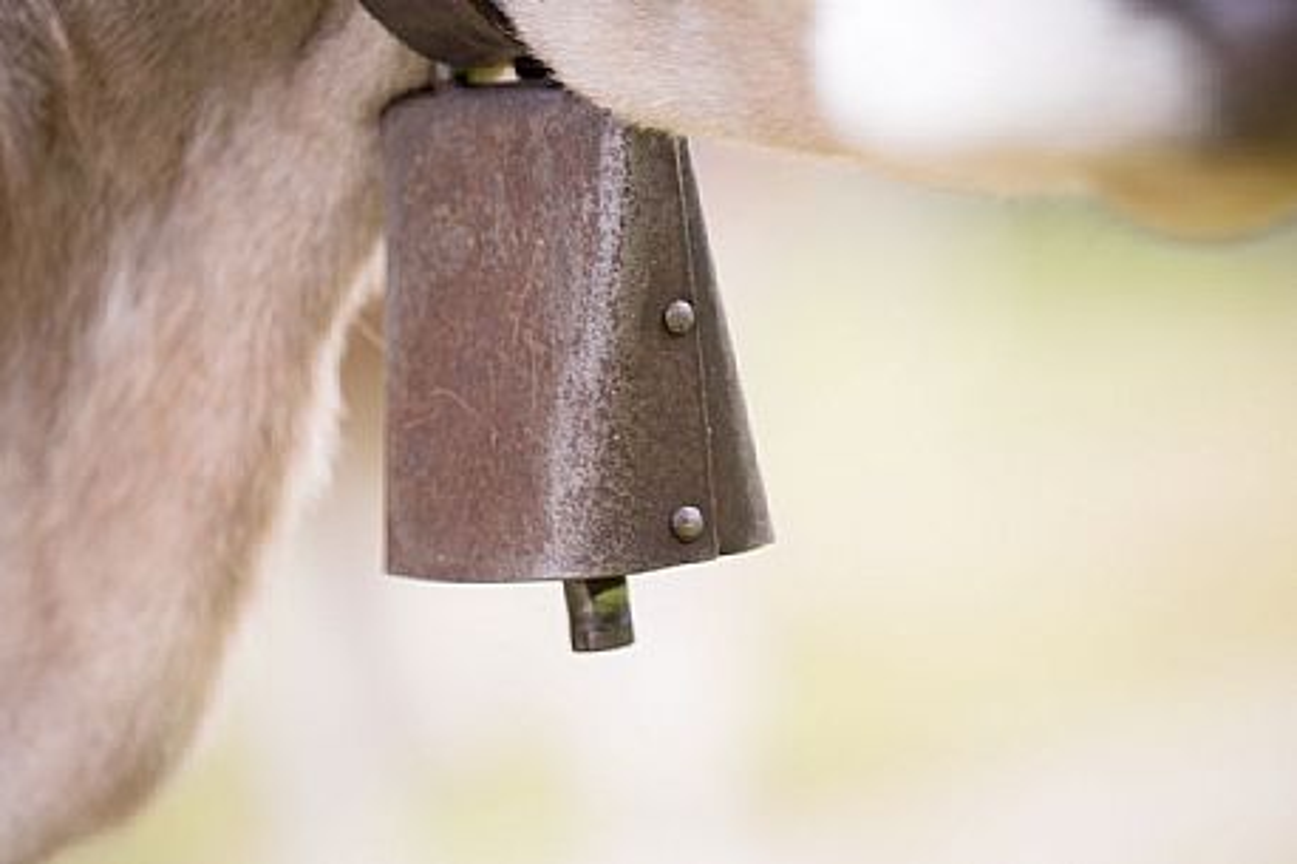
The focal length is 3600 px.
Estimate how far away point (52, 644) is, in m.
1.09
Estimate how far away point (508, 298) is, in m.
0.98
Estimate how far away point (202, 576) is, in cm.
110.3
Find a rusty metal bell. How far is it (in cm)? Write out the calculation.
Location: (553, 355)
Opposite edges: (496, 89), (615, 644)
Apparent span = √((615 - 496)² + (644 - 89)²) = 568 px
Physical span ≈ 15.5 cm
Depth = focal length × physical span / apparent span = 3600 × 15.5 / 568 = 98.2 cm
